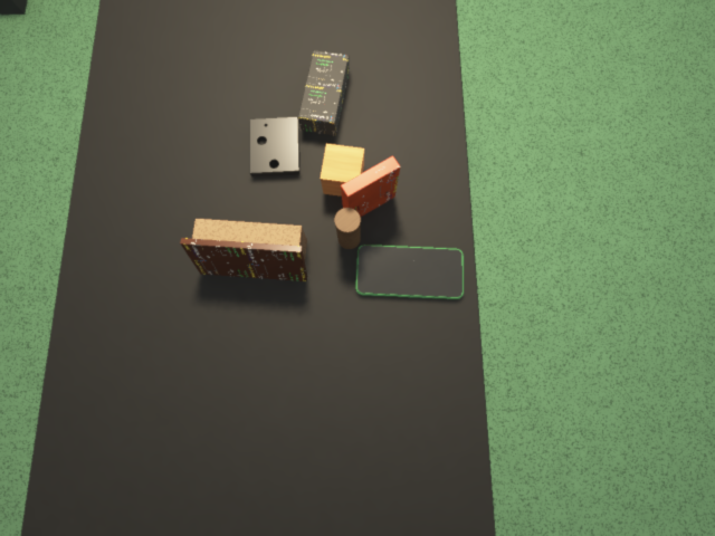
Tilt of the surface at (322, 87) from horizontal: 0 deg
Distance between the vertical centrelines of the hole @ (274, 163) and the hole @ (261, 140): 4.2cm
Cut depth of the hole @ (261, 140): 1.1cm
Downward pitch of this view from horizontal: 76 deg
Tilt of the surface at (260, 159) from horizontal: 0 deg
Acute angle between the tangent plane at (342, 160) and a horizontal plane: 0 deg
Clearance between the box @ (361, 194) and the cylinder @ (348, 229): 0.7cm
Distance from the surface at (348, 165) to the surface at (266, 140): 14.7cm
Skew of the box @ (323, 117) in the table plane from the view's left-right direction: 80 deg
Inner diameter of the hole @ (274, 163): 1.5cm
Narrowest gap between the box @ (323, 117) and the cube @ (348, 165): 4.2cm
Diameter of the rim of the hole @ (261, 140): 1.5cm
